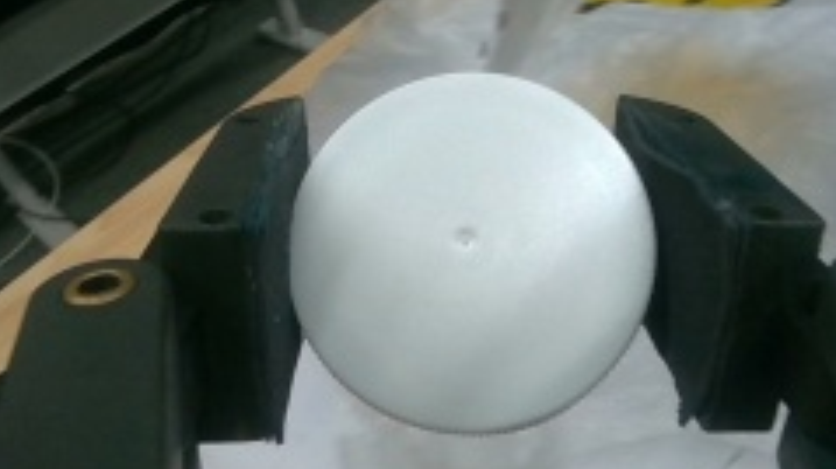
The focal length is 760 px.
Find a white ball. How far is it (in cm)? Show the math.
Position in the image: (473, 250)
Edge pixels: (470, 75), (470, 432)
Apparent size = 432 − 75 = 357 px
True size ≈ 4.3 cm
Distance from the camera = focal length × true size / apparent size = 760 × 4.3 / 357 = 9.2 cm
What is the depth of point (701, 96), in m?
0.389
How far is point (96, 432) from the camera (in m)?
0.055
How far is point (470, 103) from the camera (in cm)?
9.2
